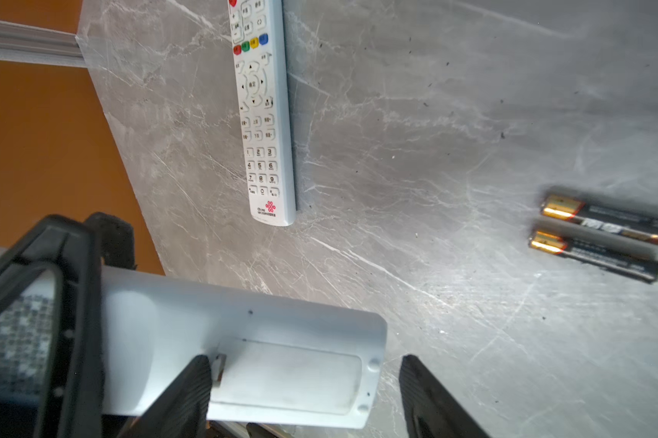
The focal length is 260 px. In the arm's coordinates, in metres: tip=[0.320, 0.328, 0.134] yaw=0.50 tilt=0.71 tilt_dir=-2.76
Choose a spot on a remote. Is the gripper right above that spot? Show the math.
Remote: at (270, 356)
Going straight down, the gripper lands at: (332, 342)
Gap right in the picture ≈ -0.015 m
Gap up in the picture ≈ 0.000 m
Picture right, in the arm's axes = (cos(yaw), sin(yaw)) = (cos(0.50), sin(0.50)) = (0.878, 0.479)
Picture up, in the arm's axes = (-sin(yaw), cos(yaw)) = (-0.479, 0.878)
Move = gap right × picture right + gap up × picture up = -0.015 × (0.878, 0.479) + 0.000 × (-0.479, 0.878) = (-0.013, -0.007) m
Goal = tip + move = (0.320, 0.328) + (-0.013, -0.007) = (0.307, 0.321) m
Distance to move = √((-0.013)² + (-0.007)²) = 0.015 m
Lined up (within 0.02 m)? 0.015 < 0.02, so yes
